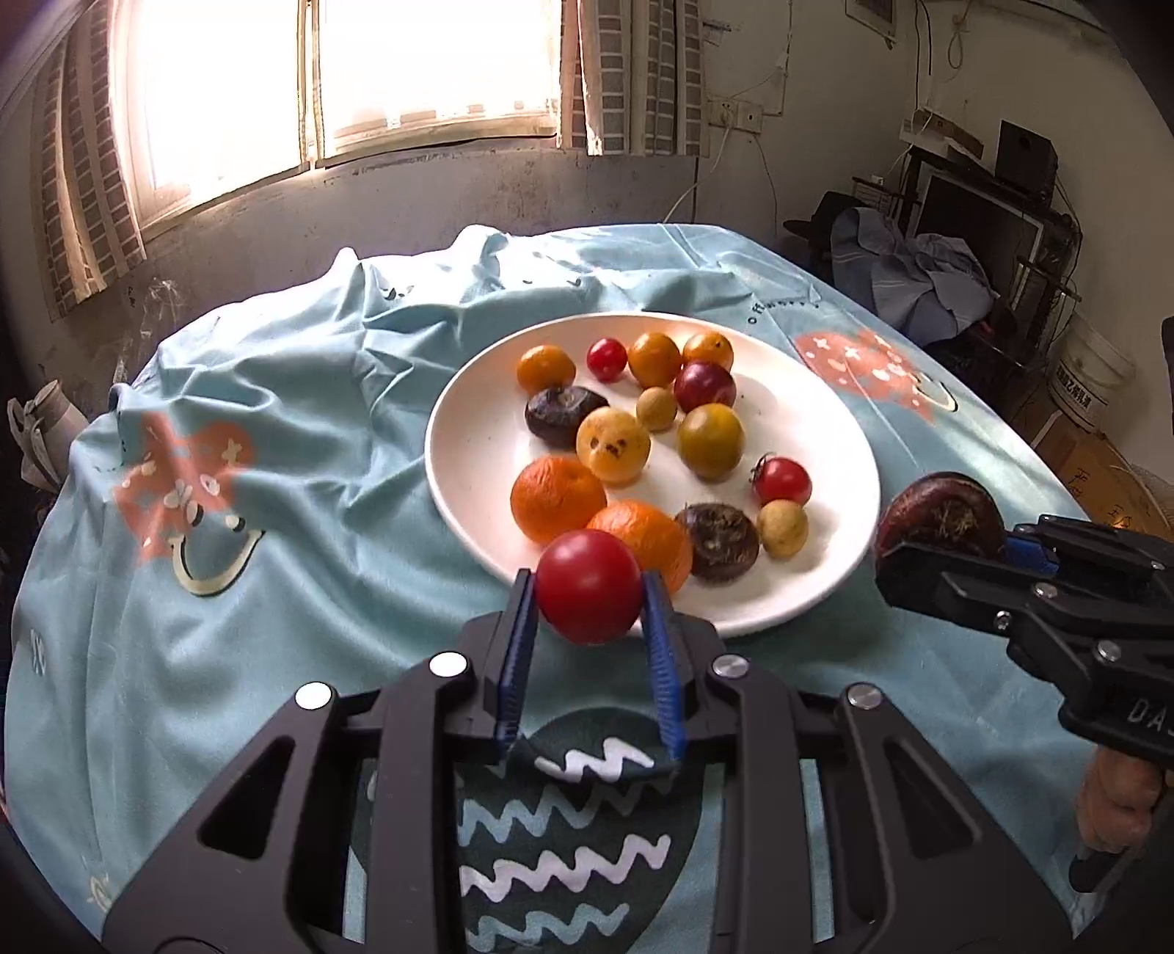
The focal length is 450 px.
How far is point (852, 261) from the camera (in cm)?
87.2
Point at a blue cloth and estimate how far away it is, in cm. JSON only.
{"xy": [266, 439], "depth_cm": 24.5}
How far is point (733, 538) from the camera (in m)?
0.194
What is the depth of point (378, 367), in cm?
29.6
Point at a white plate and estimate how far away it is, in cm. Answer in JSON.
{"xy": [478, 442], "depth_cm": 25.4}
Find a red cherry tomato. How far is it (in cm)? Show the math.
Position in the image: (588, 588)
Opposite edges: (588, 529), (588, 644)
Span in pixels = 644 - 529 = 115 px
Actual span ~ 3.0 cm
Distance = focal length * actual span / span in pixels = 450 * 3.0 / 115 = 11.7 cm
